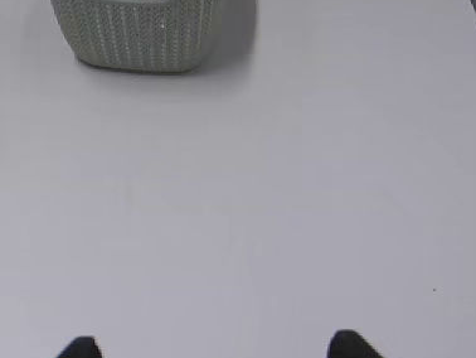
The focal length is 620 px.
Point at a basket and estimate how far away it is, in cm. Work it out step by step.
Position in the image: (149, 30)
Endpoints: (58, 23), (221, 23)
Size in the image = 221 - 58 = 163 px
Real size: about 13.2 cm
Depth = focal length * real size / size in the image = 620 * 13.2 / 163 = 50.2 cm
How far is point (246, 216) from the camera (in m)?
0.43
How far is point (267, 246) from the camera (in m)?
0.42
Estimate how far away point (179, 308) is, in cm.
38.2
